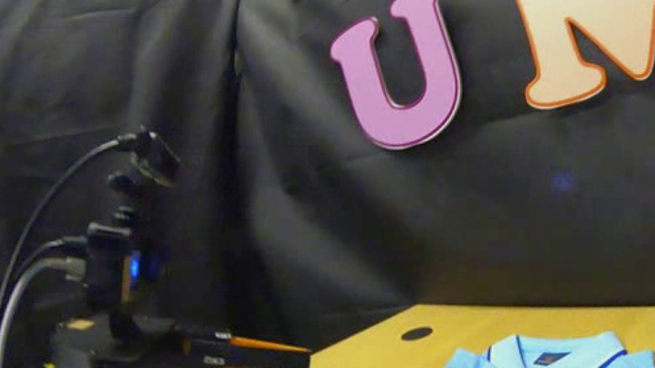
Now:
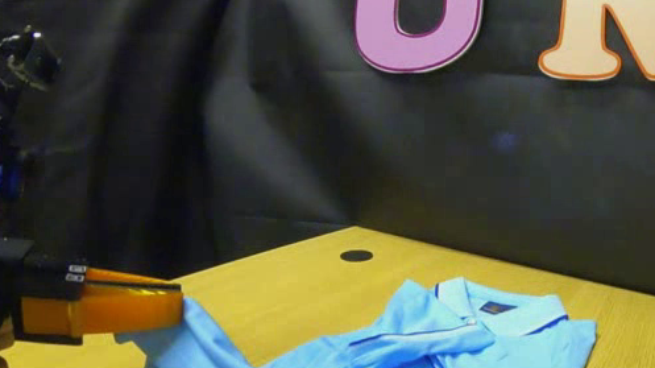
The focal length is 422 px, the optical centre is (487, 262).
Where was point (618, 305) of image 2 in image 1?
out of view
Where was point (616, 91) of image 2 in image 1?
[612, 103]
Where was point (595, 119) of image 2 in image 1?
[603, 137]
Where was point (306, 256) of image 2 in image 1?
[368, 344]
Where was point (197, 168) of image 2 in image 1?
[259, 274]
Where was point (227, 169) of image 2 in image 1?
[287, 270]
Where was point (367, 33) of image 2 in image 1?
[366, 116]
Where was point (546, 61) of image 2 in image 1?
[533, 94]
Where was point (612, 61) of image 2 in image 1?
[595, 73]
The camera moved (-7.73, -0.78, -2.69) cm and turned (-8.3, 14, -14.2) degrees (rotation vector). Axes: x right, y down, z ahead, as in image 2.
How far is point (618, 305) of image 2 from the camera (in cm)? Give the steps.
Same point in image 1: out of view, so can't triangulate
Depth ≈ 56.0 cm
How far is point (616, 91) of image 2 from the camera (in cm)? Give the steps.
Same point in image 1: (612, 103)
Lens distortion: too large to triangulate
Depth ≈ 54.0 cm
